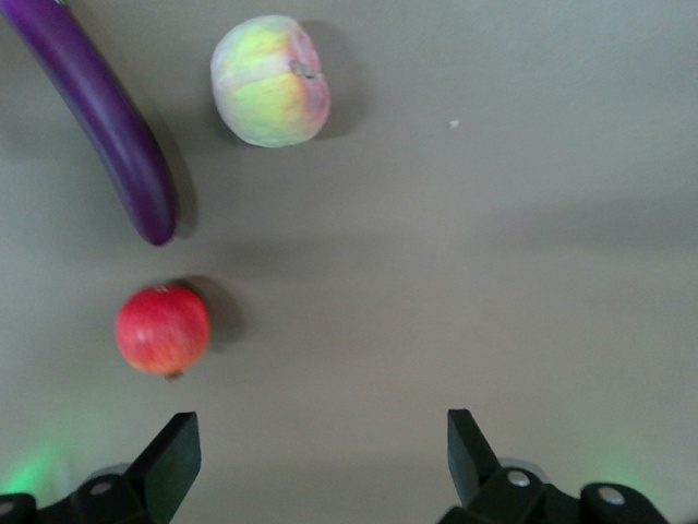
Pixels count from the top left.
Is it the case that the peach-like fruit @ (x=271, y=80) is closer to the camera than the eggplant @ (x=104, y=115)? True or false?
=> True.
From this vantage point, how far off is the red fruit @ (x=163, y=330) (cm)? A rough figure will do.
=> ~34 cm.
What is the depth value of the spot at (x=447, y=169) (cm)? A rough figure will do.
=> ~32 cm.
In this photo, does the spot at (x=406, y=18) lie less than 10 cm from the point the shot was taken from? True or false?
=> False.
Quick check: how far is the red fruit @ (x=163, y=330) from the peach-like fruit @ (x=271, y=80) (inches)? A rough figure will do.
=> ~9 in.
